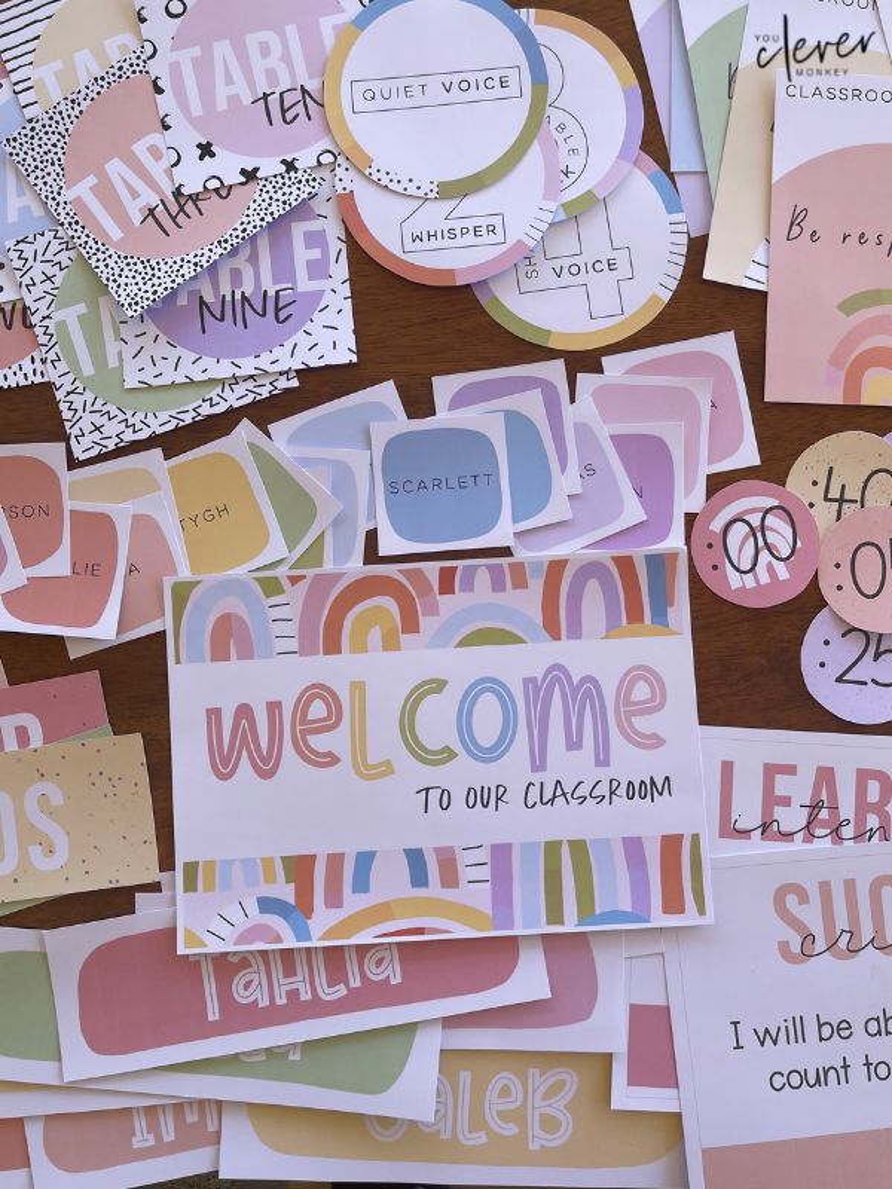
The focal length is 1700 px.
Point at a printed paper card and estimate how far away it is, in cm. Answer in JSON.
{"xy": [427, 752], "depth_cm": 92.6}
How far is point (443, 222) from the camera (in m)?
0.916
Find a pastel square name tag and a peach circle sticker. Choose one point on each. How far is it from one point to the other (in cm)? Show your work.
Pastel square name tag: at (442, 485), depth ≈ 92.4 cm
Peach circle sticker: at (755, 544), depth ≈ 92.8 cm
Difference across the image ≈ 17.4 cm
Depth difference = 92.8 − 92.4 = 0.4 cm
Distance = √(difference across the image² + depth difference²) = √(17.4² + 0.4²) = 17.4 cm
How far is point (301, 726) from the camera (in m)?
0.927
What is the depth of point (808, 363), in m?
0.922
